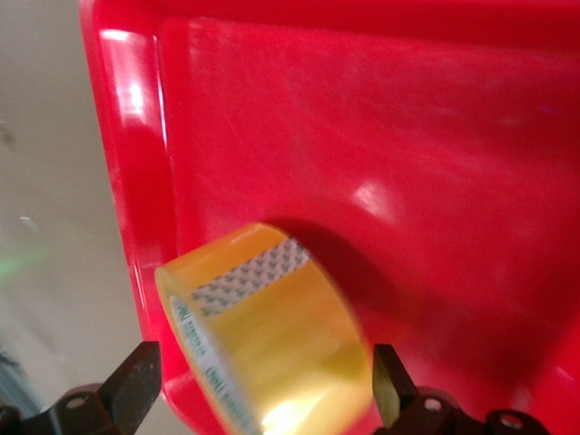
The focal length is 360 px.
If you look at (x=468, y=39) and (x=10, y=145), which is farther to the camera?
(x=10, y=145)

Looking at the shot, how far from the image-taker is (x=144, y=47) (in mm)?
193

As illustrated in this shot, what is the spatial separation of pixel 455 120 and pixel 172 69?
0.491 feet

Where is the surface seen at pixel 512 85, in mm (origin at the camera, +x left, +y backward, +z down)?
(-68, -109, -41)

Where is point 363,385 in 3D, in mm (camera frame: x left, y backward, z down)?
(-31, -152, 72)

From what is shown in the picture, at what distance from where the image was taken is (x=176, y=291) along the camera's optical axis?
0.15 metres

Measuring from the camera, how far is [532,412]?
5.59 inches

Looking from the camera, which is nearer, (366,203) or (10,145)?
(366,203)

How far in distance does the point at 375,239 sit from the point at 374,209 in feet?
0.05

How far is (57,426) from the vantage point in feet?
0.32

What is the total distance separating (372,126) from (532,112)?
5.4cm

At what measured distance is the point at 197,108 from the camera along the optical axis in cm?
19.7

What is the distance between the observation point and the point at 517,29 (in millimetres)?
100

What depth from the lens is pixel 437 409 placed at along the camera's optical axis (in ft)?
0.33

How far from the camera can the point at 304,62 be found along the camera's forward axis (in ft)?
0.49

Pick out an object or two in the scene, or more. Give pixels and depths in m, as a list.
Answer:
- tray floor (415, 182): 0.140 m
- tape (274, 350): 0.133 m

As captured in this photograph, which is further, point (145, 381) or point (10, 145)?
point (10, 145)

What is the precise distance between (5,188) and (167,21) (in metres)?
0.40
